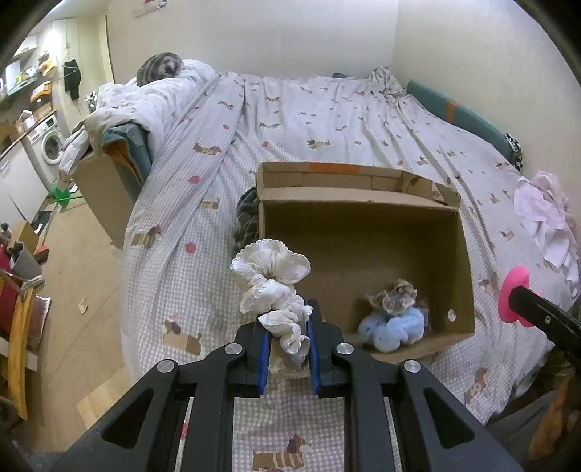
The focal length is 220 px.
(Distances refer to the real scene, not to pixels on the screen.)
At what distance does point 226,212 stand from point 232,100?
23.08 inches

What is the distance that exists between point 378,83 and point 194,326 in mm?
1726

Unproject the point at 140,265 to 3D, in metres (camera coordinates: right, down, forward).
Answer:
(-0.276, 0.035, 0.353)

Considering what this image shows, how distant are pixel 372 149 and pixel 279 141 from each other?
29.7 centimetres

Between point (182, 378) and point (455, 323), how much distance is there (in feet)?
1.173

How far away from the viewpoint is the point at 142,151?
39.7cm

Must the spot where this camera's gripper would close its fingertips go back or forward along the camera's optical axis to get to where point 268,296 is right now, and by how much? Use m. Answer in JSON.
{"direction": "back", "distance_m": 0.026}

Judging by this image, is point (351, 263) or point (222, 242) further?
point (222, 242)

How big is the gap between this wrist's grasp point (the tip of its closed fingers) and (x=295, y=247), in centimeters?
20.5

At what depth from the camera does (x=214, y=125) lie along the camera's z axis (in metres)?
0.584

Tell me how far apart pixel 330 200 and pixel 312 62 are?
1.617 m

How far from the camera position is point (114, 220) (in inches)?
28.20

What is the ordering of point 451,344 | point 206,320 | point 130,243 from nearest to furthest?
point 451,344 < point 206,320 < point 130,243

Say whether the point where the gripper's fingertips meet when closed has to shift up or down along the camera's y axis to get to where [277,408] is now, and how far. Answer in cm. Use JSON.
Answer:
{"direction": "down", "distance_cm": 16.3}

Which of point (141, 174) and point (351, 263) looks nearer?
point (351, 263)

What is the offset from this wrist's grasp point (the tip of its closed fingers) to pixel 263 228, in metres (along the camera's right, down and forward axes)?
(-0.026, -0.054, 0.099)

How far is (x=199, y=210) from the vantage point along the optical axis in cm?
43.4

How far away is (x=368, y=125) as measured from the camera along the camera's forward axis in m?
0.780

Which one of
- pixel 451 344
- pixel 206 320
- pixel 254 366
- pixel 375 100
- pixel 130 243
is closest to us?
pixel 254 366

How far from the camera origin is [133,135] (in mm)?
351

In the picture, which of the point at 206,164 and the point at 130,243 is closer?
the point at 130,243

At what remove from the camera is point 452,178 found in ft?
1.872

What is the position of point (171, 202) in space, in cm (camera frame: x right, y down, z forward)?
(-24.4, -9.3, 41.6)

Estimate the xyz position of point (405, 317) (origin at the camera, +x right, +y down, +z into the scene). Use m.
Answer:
(0.152, 0.091, 0.251)

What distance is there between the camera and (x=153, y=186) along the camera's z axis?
1.417ft

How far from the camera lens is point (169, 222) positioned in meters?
0.402

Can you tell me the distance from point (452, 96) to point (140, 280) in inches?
66.36
